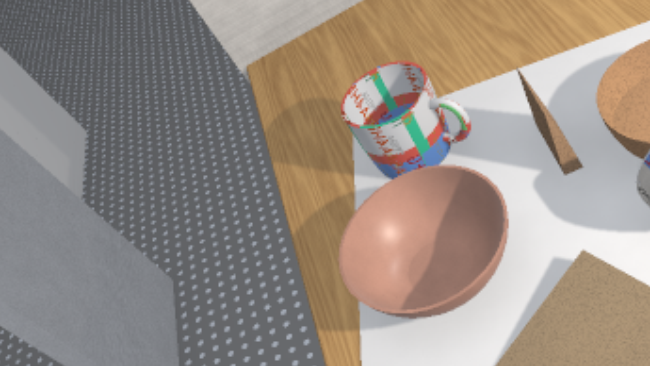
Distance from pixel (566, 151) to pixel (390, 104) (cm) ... 21.4 centimetres
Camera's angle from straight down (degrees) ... 50 deg
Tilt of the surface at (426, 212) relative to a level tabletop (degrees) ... 48 deg
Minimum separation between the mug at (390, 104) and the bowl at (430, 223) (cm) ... 4.2 centimetres
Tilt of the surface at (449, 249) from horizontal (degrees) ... 0 deg
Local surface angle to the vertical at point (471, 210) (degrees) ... 40 deg
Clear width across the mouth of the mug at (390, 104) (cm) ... 8.8 centimetres
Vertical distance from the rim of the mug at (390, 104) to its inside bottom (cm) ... 8.3 centimetres
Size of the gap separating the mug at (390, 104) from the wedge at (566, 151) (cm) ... 5.9 centimetres
